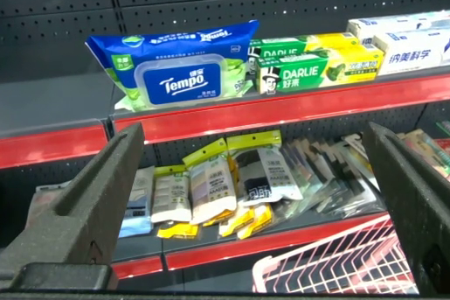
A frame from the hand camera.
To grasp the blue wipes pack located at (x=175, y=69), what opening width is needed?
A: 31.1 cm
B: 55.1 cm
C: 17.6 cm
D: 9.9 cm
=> D: 9.9 cm
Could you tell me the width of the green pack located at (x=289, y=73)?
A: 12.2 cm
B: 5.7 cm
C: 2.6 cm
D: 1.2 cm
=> B: 5.7 cm
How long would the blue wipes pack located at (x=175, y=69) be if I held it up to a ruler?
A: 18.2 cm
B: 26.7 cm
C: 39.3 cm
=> A: 18.2 cm
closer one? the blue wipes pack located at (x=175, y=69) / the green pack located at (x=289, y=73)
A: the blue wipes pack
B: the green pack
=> A: the blue wipes pack
